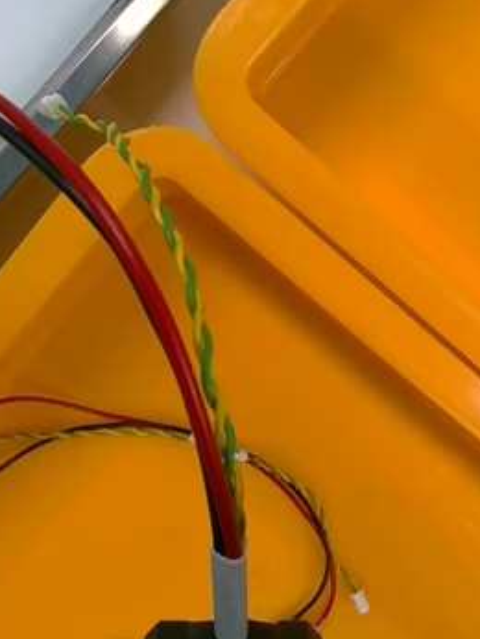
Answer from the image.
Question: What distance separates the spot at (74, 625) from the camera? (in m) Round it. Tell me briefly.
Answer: 0.31 meters.

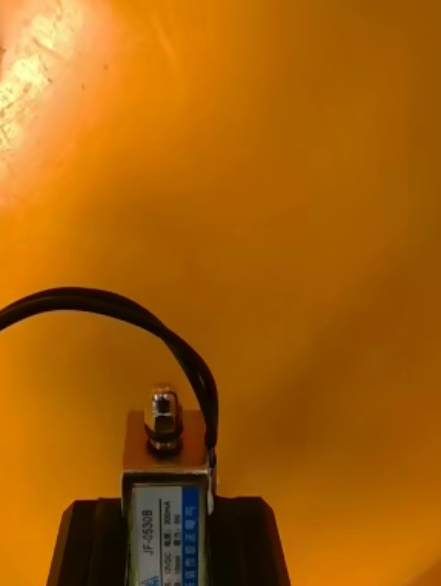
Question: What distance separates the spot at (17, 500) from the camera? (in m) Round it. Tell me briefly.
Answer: 0.13 meters.

